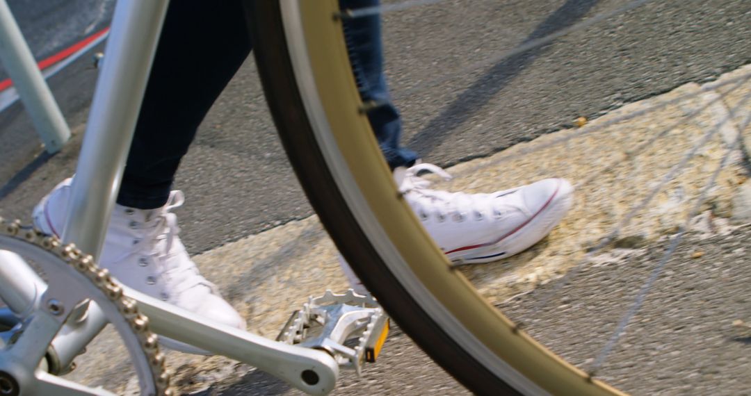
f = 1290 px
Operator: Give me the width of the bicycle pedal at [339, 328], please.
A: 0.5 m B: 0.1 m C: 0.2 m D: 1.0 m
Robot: B
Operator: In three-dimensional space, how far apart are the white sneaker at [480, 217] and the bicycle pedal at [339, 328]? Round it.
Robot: 0.2 m
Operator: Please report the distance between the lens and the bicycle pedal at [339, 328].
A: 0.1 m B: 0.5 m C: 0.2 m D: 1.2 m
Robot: D
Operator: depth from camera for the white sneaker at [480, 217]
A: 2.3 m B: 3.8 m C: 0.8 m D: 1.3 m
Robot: D
